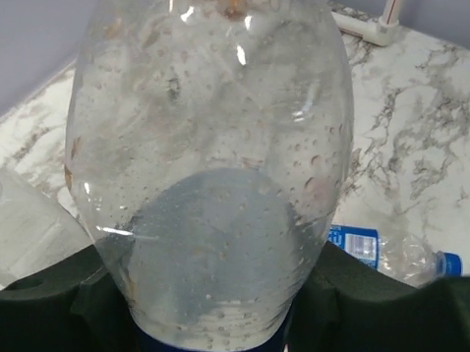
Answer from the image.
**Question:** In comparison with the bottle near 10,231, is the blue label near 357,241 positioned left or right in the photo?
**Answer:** right

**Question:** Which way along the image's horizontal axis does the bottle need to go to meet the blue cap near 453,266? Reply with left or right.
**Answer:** right

